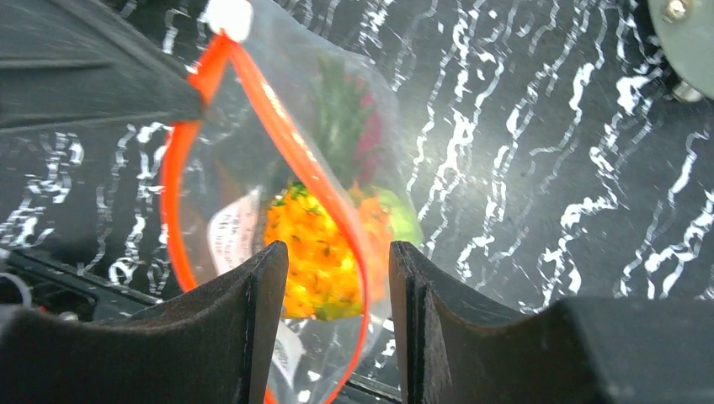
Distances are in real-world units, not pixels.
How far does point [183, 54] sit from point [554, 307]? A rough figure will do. 19 inches.
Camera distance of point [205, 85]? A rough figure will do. 6 inches.
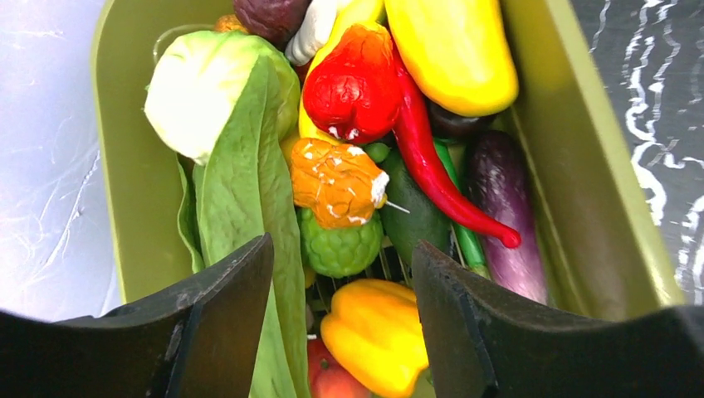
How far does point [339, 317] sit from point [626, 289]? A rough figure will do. 7 inches.
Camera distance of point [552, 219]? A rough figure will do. 9 inches.
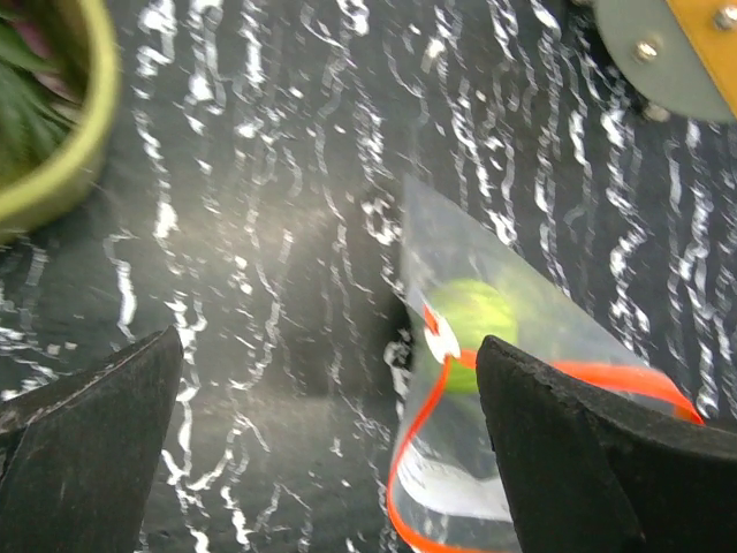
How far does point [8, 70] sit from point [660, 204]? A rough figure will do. 25 inches.
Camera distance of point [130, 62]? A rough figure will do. 15 inches.
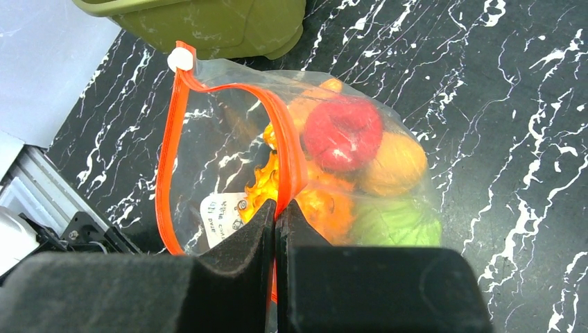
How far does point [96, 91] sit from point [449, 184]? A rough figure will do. 24 inches.
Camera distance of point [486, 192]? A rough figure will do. 13 inches.
